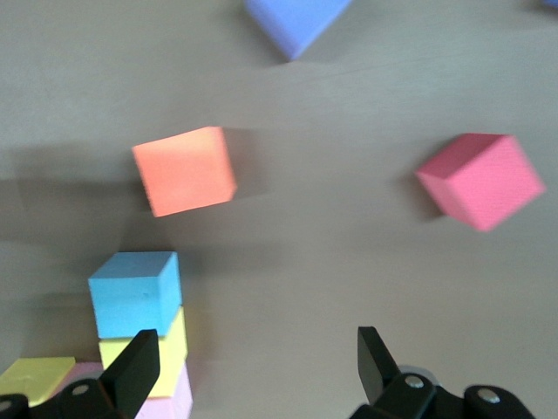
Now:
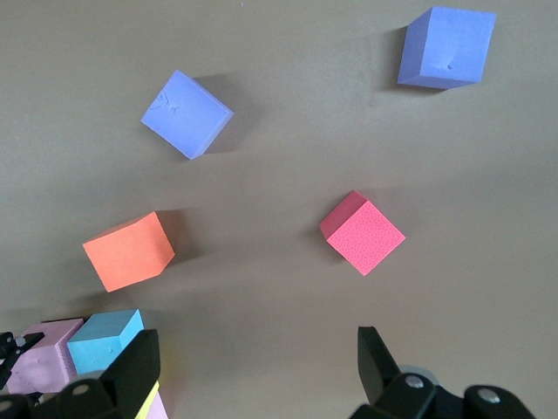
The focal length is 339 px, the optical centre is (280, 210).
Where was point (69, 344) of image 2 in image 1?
[91, 280]
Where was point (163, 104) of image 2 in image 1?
out of view
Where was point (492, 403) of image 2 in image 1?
on the gripper
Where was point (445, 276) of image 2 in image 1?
[548, 254]
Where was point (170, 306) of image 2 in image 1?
[216, 254]
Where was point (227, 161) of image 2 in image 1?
[322, 74]
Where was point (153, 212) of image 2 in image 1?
[218, 127]
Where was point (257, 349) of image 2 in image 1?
[313, 319]
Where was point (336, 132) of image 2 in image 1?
[460, 56]
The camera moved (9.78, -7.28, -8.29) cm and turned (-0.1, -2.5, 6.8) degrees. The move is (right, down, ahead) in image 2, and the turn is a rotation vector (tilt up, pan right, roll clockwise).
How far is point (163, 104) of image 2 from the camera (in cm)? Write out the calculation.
Match in image 1: out of view, so can't triangulate
Depth ~ 31.7 cm
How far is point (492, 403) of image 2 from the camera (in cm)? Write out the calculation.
Match in image 1: it moves with the camera, so can't triangulate
Depth ~ 9.1 cm
